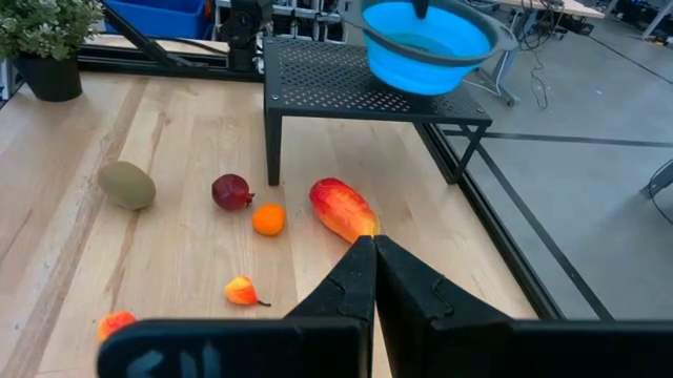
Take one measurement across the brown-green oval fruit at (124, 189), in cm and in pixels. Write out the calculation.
True span ≈ 5.0 cm
Edge pixels: (115, 203), (138, 168)
Span in the image = √((138 − 115)² + (203 − 168)²) = 42 px
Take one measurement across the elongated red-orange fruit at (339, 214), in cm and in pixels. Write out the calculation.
True span ≈ 6.1 cm
Edge pixels: (327, 227), (360, 194)
Span in the image = √((360 − 327)² + (227 − 194)²) = 47 px
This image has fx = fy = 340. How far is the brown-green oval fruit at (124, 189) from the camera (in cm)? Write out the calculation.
Depth = focal length × true span / span in the image = 340 × 5.0 / 42 = 40.5 cm
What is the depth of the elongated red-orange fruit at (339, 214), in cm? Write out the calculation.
Depth = focal length × true span / span in the image = 340 × 6.1 / 47 = 44.1 cm
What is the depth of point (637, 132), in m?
2.93
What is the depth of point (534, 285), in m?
0.44
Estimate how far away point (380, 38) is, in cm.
41.7
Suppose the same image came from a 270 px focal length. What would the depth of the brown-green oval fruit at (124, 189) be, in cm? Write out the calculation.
Depth = focal length × true span / span in the image = 270 × 5.0 / 42 = 32.1 cm
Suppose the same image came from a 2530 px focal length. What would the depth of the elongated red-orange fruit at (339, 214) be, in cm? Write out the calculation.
Depth = focal length × true span / span in the image = 2530 × 6.1 / 47 = 328.4 cm
